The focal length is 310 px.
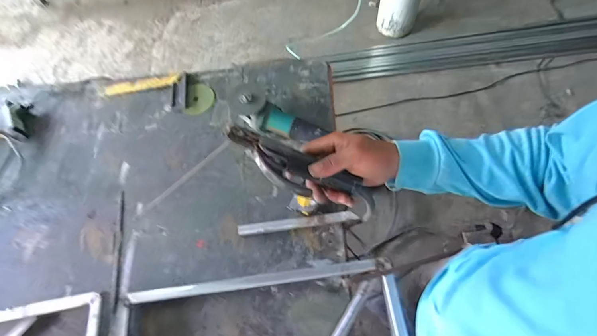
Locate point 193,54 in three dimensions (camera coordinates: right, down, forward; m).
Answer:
(-0.664, -0.714, 1.963)

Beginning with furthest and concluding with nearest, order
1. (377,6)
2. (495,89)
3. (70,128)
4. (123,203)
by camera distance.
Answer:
1. (377,6)
2. (495,89)
3. (70,128)
4. (123,203)

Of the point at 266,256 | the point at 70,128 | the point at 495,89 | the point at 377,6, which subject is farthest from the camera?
the point at 377,6

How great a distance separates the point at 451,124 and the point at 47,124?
1.707 m

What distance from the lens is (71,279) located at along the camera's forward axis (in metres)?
0.689

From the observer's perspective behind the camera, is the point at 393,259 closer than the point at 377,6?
Yes

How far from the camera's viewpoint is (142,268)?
2.282ft

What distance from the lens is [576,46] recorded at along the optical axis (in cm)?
170.4

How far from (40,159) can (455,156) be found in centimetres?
98.7

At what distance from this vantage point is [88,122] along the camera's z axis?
2.854ft

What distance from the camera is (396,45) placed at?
5.967 feet

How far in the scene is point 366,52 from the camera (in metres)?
1.807

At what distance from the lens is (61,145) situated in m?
0.845

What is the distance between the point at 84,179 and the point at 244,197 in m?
0.425

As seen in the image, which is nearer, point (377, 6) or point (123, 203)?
point (123, 203)

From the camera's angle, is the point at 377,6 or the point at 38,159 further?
the point at 377,6

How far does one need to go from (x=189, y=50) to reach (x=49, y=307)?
5.527 ft

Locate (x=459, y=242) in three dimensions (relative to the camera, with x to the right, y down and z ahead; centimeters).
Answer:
(65.1, 30.2, 125.4)

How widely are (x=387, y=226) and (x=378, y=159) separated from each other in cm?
105.8

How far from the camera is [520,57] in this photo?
1.705 m

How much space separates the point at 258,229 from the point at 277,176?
0.378 m

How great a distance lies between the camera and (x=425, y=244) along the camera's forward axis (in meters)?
1.345

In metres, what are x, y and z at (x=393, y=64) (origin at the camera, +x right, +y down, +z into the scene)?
(0.537, -0.586, 1.754)
